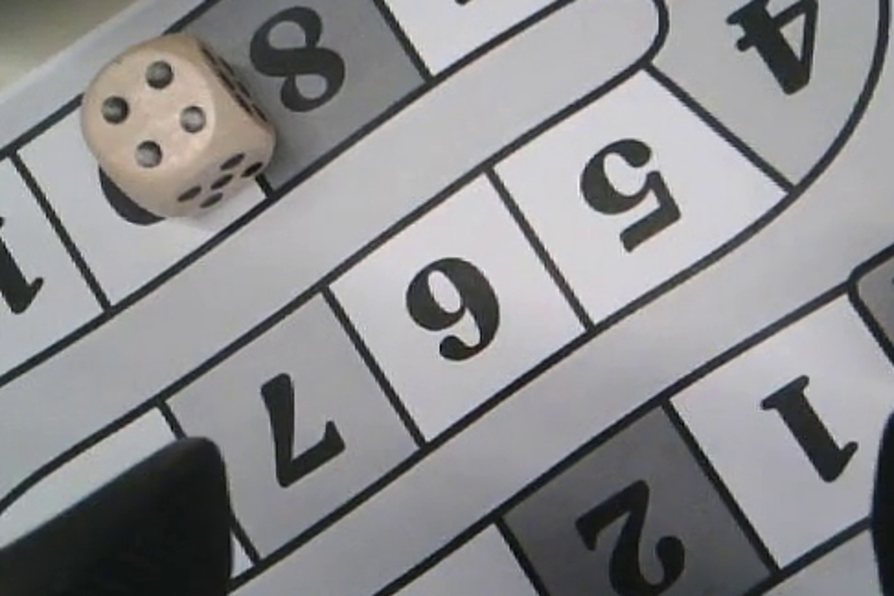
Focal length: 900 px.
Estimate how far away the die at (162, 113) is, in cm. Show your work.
Real span ≈ 3.6 cm
Endpoints: (121, 56), (225, 199)
Apparent span = √((225 − 121)² + (199 − 56)²) = 177 px
Depth = focal length × real span ÷ apparent span = 900 × 3.6 ÷ 177 = 18.3 cm
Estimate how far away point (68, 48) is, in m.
0.22
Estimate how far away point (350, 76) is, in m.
0.21
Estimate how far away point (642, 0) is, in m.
0.21
